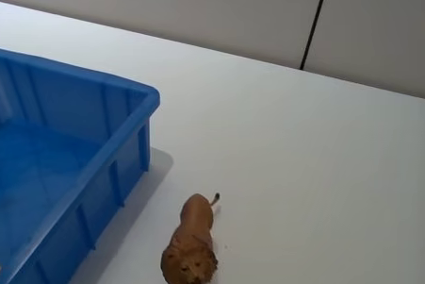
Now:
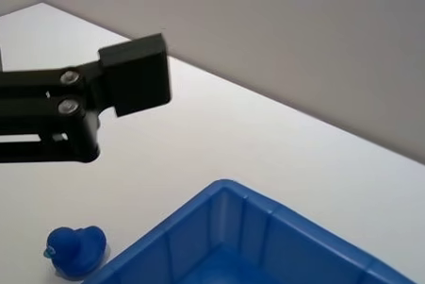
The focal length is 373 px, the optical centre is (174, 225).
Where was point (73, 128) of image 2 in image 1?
moved
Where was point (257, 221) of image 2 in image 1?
[23, 77]
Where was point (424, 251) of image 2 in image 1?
[178, 95]
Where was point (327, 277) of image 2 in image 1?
[86, 105]
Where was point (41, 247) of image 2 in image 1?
out of view
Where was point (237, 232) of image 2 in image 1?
[16, 100]
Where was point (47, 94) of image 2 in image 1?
moved
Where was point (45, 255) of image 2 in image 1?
out of view
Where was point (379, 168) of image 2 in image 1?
[143, 49]
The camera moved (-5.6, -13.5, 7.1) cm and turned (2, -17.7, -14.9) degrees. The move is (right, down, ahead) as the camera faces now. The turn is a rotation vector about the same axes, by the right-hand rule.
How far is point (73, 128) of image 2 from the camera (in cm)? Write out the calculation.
Same point in image 1: it moved, so can't triangulate
Depth by eye ≈ 11.0 cm
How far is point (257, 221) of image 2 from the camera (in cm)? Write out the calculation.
Same point in image 1: (23, 77)
Lens distortion: small
With the camera's turn undone = (23, 77) rotated by (-2, 17.7, 14.9) degrees = (183, 83)
Shift in y = 83 − 221 = -138 px
Pixels from centre = 83 − 225 = -142 px
Depth = (focal length × move down − pixels from centre × move ahead) / shift = (373 × (-13.5) − (-142) × 7.1) / (-138) = (-5035.5 − (-1008.2)) / (-138) = -4027.3 / (-138) = 29.2 cm
